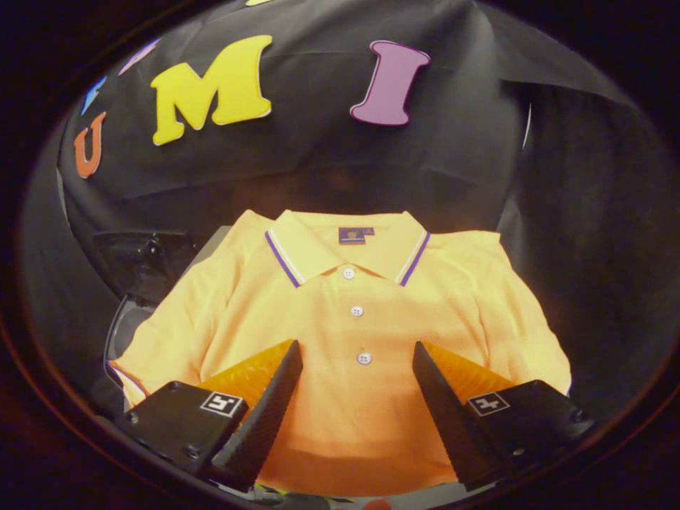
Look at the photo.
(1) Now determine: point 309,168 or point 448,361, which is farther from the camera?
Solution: Point 309,168
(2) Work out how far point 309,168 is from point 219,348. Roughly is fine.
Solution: Around 51 cm
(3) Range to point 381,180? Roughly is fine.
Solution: Around 56 cm
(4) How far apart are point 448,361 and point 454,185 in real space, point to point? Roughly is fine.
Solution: Around 53 cm
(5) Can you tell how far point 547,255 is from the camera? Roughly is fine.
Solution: Around 33 cm
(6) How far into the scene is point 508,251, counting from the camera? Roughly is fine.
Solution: Around 46 cm
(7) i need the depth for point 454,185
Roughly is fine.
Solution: Around 50 cm
